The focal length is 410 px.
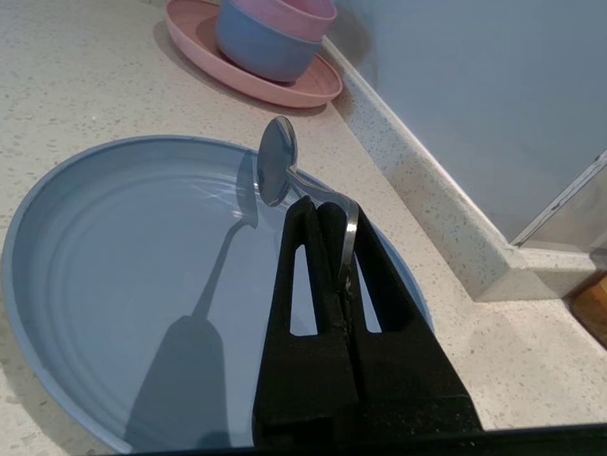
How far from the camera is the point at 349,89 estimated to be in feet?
1.572

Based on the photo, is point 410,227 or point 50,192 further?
point 410,227

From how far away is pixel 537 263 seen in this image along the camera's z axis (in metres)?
0.315

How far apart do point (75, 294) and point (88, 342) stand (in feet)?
0.076

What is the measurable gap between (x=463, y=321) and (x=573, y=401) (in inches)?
3.49

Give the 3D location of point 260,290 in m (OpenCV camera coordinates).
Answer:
(-0.024, 0.034, 0.221)

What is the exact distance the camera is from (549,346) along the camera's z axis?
31.5 cm

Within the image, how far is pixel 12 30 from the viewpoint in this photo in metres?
0.309

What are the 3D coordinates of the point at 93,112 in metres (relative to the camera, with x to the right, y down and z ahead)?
(-0.143, -0.078, 0.278)

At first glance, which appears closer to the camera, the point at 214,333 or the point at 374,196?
the point at 214,333

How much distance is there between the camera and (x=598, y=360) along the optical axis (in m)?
0.331

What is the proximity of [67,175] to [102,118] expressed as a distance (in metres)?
0.104

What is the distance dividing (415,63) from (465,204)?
0.526 feet

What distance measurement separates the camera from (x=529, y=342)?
30.7 cm

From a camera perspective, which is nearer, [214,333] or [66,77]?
[214,333]

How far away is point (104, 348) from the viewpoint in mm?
161

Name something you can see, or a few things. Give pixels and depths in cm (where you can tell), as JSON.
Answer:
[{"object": "light-blue plate", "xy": [104, 284], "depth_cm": 18.1}, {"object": "silver spoon", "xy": [276, 161]}]

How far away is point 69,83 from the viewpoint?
0.953 feet
